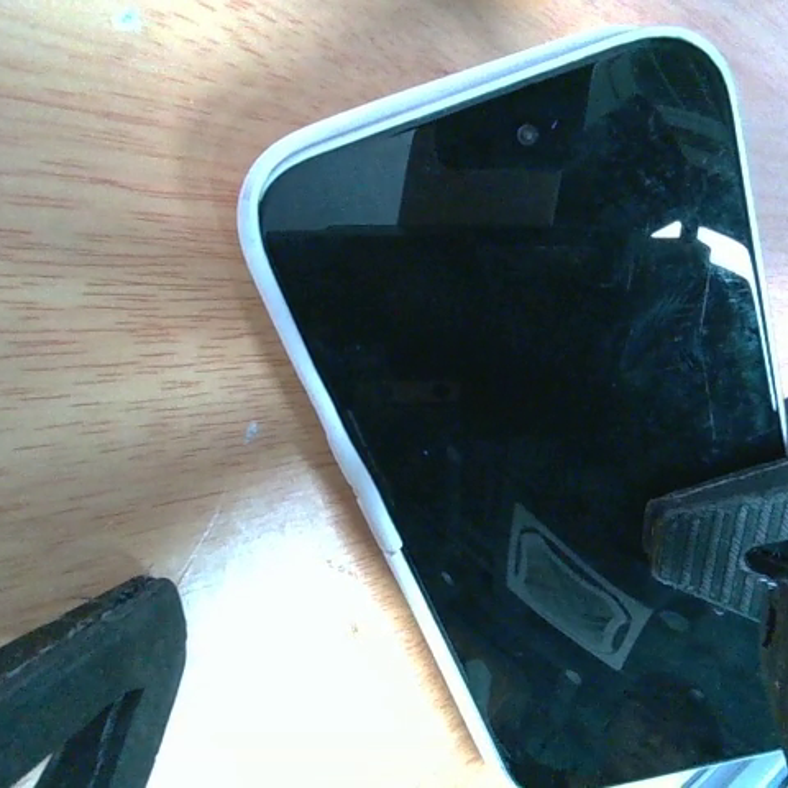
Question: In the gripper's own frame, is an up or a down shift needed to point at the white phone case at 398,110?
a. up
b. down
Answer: a. up

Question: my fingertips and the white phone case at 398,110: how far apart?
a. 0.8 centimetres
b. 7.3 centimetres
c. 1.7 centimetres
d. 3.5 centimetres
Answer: b. 7.3 centimetres

